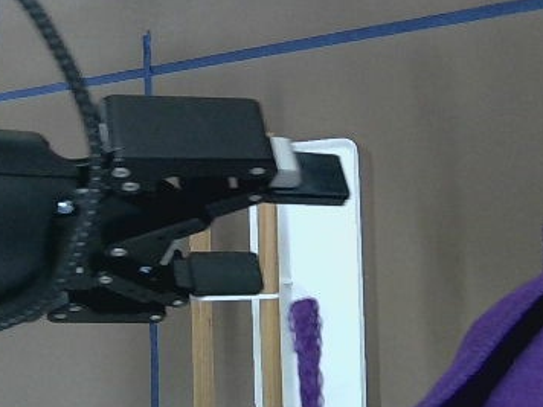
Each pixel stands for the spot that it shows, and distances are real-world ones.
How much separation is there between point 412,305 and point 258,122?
1.049 feet

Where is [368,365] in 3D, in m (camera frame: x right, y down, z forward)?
(0.081, 0.135, 0.593)

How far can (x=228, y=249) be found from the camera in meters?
0.669

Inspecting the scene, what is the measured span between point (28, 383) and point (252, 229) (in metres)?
0.382

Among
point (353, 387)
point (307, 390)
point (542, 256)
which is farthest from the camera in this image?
point (353, 387)

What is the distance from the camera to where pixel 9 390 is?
2.801 ft

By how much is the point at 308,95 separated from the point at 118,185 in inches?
14.50

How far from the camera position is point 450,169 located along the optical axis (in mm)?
553

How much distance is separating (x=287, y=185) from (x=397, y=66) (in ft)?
0.989

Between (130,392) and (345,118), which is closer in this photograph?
(345,118)

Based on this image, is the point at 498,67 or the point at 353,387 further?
the point at 353,387

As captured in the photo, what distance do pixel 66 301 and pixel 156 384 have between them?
0.440m

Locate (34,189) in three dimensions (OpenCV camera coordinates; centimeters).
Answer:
(-8.9, -0.5, 26.3)

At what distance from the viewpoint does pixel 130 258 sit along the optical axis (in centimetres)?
29.7

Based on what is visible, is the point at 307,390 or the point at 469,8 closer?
the point at 307,390

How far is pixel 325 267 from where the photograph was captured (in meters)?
0.611

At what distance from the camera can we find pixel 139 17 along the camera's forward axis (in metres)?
0.728

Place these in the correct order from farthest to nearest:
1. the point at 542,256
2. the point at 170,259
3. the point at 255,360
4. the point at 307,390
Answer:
the point at 255,360 → the point at 542,256 → the point at 170,259 → the point at 307,390

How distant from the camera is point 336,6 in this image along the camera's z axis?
60.5 centimetres

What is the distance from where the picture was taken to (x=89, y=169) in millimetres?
271

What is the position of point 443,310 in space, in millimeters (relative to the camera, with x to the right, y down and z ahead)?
(134, 84, 558)

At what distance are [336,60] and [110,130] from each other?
369 millimetres

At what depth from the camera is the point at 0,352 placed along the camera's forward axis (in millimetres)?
862
